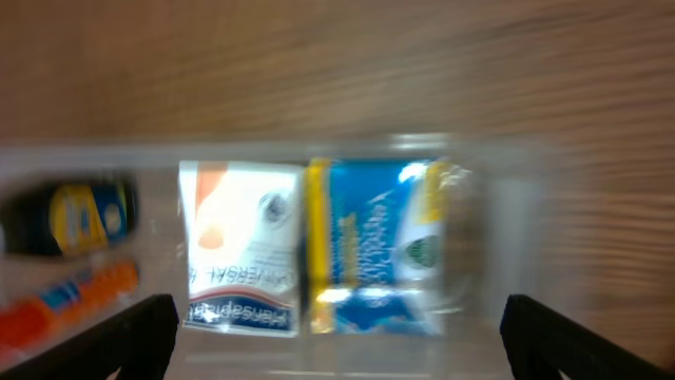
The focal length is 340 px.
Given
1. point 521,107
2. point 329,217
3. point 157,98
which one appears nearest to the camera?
point 329,217

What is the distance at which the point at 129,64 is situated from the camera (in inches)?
9.97

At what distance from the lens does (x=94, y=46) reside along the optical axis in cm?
25.5

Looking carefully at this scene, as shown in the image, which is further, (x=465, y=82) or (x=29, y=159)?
(x=29, y=159)

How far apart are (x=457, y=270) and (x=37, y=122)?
338 millimetres

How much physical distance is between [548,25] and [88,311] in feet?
1.169

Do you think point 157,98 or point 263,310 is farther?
point 157,98

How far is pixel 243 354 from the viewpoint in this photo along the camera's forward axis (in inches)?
10.43

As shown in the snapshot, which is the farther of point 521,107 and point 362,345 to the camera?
point 362,345

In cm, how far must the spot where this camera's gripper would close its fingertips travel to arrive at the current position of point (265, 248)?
12.2

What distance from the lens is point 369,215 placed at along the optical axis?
204 mm

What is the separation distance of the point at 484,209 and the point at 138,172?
25.6 cm

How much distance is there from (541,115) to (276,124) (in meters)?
0.181

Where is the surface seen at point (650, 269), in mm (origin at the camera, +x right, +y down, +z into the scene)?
(214, 55, 230)

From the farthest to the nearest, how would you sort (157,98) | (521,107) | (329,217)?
(157,98) → (521,107) → (329,217)

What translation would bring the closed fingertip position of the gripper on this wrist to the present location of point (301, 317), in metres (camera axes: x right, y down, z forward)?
(-0.021, 0.046, 0.119)

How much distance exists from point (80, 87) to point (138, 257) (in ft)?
0.450

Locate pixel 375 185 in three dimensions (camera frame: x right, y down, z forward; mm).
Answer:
(25, -2, 203)

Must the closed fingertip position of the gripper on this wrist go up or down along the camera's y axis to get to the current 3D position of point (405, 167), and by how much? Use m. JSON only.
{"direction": "up", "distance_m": 0.047}

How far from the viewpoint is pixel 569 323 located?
72 millimetres

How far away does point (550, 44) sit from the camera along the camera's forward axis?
22.3 centimetres

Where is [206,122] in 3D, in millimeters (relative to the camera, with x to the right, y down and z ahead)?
(-94, -48, 251)

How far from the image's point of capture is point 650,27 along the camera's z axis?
8.53 inches

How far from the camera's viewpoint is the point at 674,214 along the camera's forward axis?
0.225 metres

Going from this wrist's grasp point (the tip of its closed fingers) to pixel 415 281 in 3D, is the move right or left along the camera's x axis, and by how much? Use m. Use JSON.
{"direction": "right", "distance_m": 0.049}

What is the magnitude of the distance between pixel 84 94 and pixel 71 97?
1.2 centimetres

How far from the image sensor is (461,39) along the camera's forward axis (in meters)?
0.228
